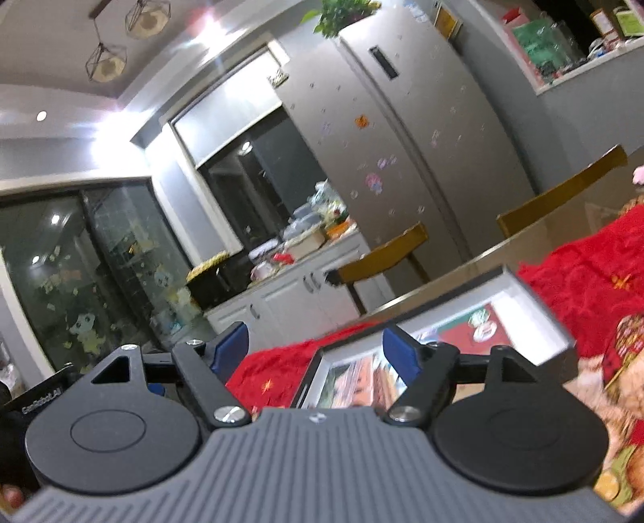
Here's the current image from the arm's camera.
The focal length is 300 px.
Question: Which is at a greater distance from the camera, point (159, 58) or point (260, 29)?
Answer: Point (260, 29).

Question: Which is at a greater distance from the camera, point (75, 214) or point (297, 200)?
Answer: Point (297, 200).

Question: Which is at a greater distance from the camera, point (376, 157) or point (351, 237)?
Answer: Point (351, 237).

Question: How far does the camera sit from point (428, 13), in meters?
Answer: About 1.20 m.

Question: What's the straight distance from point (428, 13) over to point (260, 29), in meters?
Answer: About 1.46 m.

